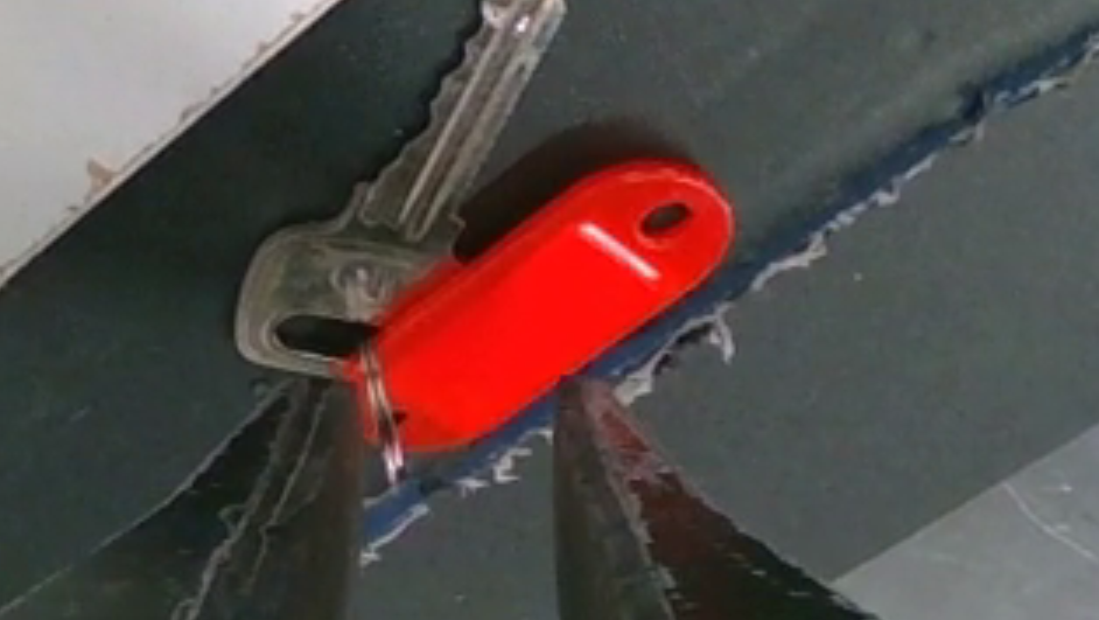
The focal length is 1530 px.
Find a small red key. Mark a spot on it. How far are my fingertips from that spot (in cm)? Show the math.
Where the fingertips would meet: pixel (454, 409), depth ≈ 14.9 cm
Small red key: pixel (516, 313), depth ≈ 16.0 cm
Forward = object depth - fingertip depth = 16.0 - 14.9 = 1.1 cm
Right of the fingertips ≈ 0.6 cm
Down from the fingertips ≈ -0.9 cm
Distance = √(forward² + right² + down²) = √(1.1² + 0.6² + (-0.9)²) = 1.5 cm
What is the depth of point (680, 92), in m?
0.149
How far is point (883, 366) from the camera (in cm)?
19.0
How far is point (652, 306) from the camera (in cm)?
16.3
